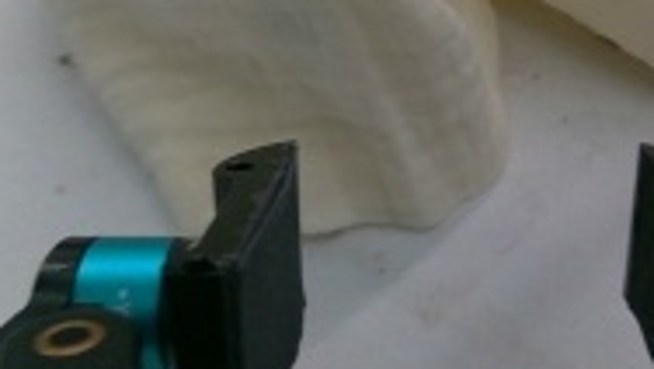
Measured from the camera, the surface at x=193, y=1 is 166 millimeters away.
The 3D distance between the surface at x=293, y=85 and the surface at x=527, y=165 comes to 59 millimeters.
The surface at x=527, y=165 has a depth from the camera of 178 millimeters.
The distance from the camera to the surface at x=617, y=200 is 171 millimeters.
The distance of the surface at x=307, y=203 from the surface at x=193, y=1 is about 51 millimeters.
